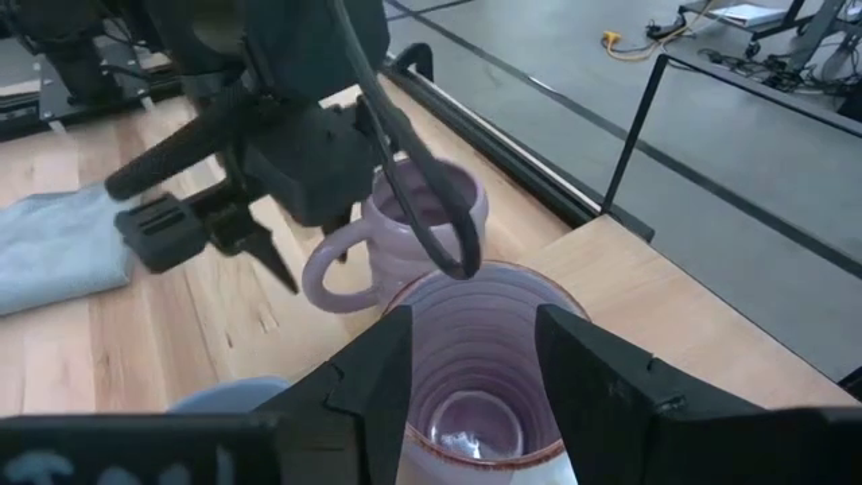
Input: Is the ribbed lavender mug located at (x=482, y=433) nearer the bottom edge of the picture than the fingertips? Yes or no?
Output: Yes
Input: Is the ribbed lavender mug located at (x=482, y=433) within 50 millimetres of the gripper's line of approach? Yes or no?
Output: No
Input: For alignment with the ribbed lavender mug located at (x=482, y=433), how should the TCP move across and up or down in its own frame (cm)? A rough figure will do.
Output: 2 centimetres to the right, 12 centimetres down
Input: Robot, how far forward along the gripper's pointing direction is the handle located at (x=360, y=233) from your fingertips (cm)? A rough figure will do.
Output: Around 13 centimetres
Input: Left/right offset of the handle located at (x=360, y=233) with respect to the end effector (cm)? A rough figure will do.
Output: 5 centimetres to the left
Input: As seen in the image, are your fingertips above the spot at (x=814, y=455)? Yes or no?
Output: Yes
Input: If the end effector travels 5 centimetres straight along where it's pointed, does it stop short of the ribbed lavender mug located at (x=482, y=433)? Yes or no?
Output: Yes
